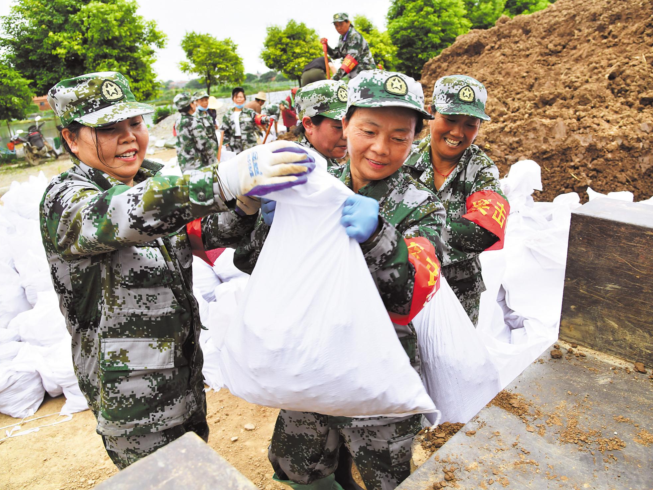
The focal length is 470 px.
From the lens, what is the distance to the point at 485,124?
6458 millimetres

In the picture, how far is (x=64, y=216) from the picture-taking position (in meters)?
1.35

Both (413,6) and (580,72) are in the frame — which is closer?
(580,72)

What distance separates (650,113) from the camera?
5598 mm

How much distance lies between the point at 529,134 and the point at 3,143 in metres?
19.8

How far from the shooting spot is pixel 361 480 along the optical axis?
2.54 metres

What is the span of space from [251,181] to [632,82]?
6.65m

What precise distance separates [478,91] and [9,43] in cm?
2491

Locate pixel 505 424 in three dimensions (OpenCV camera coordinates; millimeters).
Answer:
(619, 622, 1614)

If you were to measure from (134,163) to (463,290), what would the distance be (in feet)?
5.46

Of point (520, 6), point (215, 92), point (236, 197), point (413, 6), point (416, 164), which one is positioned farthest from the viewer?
point (215, 92)

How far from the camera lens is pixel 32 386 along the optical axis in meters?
3.41

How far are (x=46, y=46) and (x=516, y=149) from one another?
70.9 ft

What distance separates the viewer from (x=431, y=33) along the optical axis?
19430 mm

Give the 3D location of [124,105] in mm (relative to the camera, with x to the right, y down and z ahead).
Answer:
(-671, -463, 1548)

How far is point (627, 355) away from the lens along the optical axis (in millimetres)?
1979

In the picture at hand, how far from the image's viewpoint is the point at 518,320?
358 centimetres

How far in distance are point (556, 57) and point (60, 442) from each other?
8085 mm

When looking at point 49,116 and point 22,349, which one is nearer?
point 22,349

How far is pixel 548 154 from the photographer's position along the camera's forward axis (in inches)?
223

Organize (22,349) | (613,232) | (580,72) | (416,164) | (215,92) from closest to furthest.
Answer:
(613,232) → (416,164) → (22,349) → (580,72) → (215,92)

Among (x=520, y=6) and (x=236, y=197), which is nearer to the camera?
(x=236, y=197)

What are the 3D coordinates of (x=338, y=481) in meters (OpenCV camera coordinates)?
(0.05, 1.09, 2.15)
